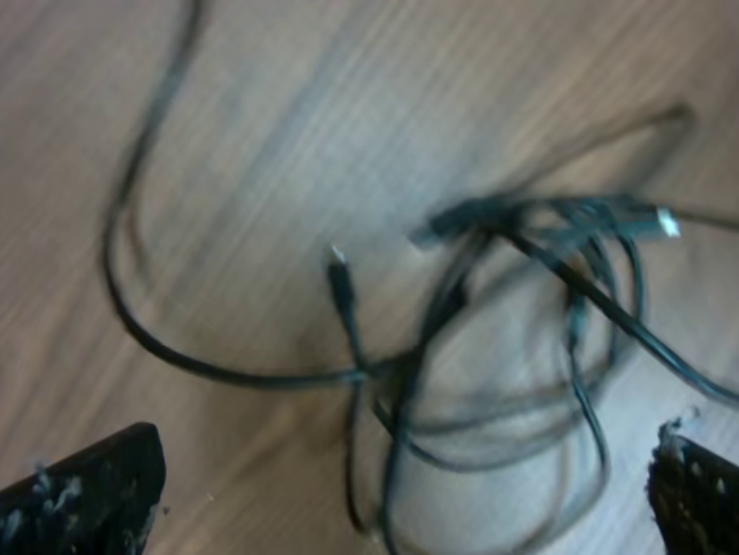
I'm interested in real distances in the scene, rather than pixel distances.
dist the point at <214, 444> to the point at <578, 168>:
9.3 in
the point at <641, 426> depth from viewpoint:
10.3 in
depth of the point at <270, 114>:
10.0 in
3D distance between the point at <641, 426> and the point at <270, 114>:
10.1 in
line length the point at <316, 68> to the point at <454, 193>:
3.7 in
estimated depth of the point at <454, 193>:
10.1 in
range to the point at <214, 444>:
10.3 in
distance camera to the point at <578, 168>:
10.0 in
